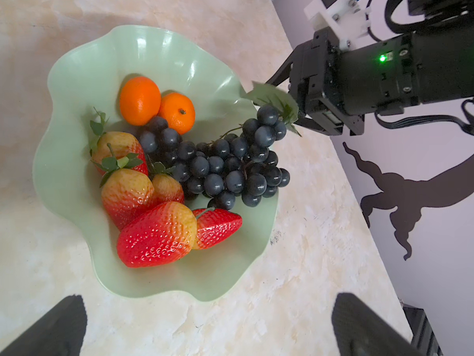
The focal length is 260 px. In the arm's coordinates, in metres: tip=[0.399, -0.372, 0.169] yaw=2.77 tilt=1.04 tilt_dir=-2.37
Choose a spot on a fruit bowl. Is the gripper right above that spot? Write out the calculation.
Fruit bowl: at (87, 71)
Going straight down, the gripper lands at: (92, 303)
Gap right in the image ~ -0.044 m
Gap up in the image ~ 0.151 m
Image right, in the arm's axes = (cos(yaw), sin(yaw)) = (cos(2.77), sin(2.77)) = (-0.932, 0.363)
Image up, in the arm's axes = (-sin(yaw), cos(yaw)) = (-0.363, -0.932)
Move = gap right * image right + gap up * image up = -0.044 * (-0.932, 0.363) + 0.151 * (-0.363, -0.932) = (-0.014, -0.157) m
New position = tip + move = (0.399, -0.372) + (-0.014, -0.157) = (0.385, -0.529) m
Distance to move = sqrt((-0.014)**2 + (-0.157)**2) = 0.158 m
Lined up (within 0.02 m)? 0.158 >= 0.02, so no
